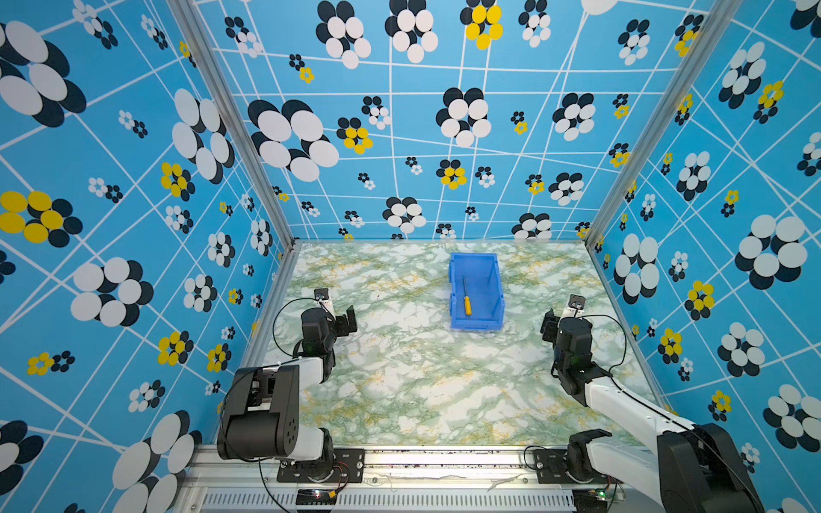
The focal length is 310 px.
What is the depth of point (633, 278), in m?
1.026
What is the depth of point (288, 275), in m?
1.152
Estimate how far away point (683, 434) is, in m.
0.447
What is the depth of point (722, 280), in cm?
71.8
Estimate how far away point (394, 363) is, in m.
0.918
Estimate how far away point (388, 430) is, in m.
0.805
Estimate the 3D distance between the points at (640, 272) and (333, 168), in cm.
103.5
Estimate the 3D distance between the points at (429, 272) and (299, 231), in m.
0.538
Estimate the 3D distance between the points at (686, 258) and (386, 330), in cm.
84.7
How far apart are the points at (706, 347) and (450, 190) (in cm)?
82.0
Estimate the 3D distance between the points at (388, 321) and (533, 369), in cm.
45.6
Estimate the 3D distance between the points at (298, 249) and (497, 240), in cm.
78.5
